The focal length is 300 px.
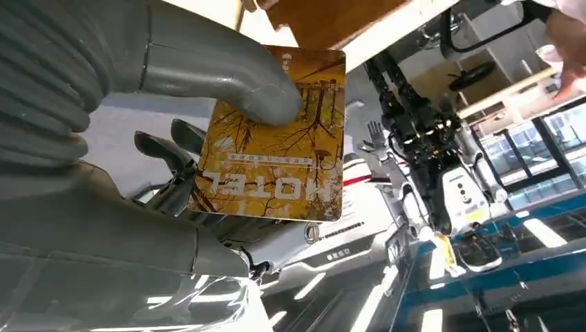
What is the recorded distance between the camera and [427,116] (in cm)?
193.0

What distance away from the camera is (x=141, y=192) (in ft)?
10.896

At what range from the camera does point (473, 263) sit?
68.99 inches

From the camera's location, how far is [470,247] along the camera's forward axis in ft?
6.000

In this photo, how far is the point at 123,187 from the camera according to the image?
3025 mm

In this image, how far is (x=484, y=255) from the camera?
1.754m

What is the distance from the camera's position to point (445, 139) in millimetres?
1834

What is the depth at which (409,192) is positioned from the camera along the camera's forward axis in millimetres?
1801

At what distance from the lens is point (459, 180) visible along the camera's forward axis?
1.737 m
